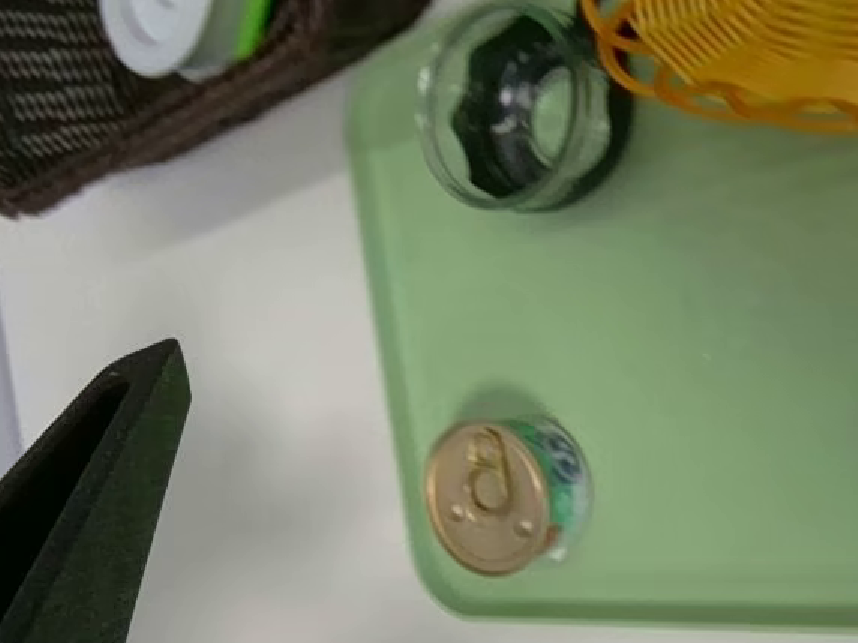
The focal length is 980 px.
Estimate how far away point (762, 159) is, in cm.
34.7
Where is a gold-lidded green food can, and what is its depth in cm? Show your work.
Pixel: (504, 475)
Edges: (425, 502), (589, 491)
Apparent span = sqrt((589 - 425)^2 + (502 - 491)^2) = 164 px
Actual span: about 7.2 cm
Distance = focal length * actual span / apparent span = 980 * 7.2 / 164 = 43.0 cm
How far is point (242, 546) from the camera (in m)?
0.585
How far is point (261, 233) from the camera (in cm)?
53.8
